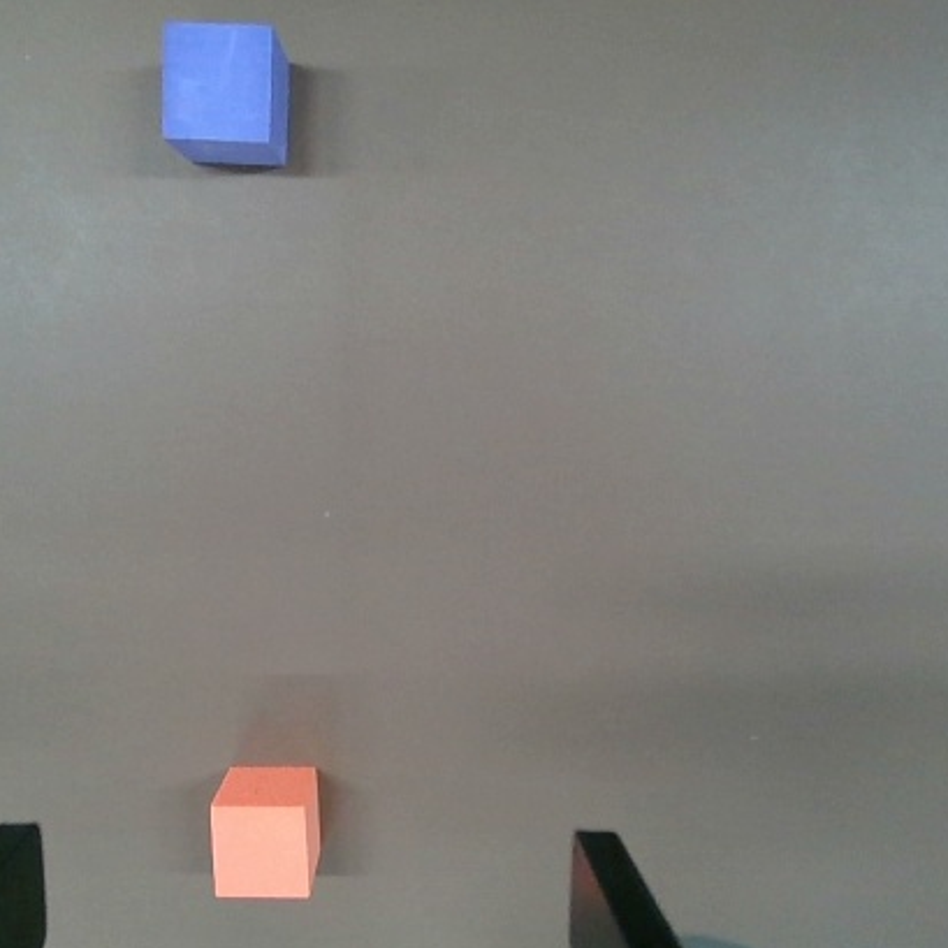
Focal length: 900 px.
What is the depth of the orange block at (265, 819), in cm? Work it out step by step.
Physical size ≈ 8.4 cm
Edge pixels: (265, 766), (265, 898)
Apparent size = 898 - 766 = 132 px
Distance from the camera = focal length × physical size / apparent size = 900 × 8.4 / 132 = 57.3 cm
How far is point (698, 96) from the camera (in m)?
0.529
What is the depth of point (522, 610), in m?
0.587
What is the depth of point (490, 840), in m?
0.616
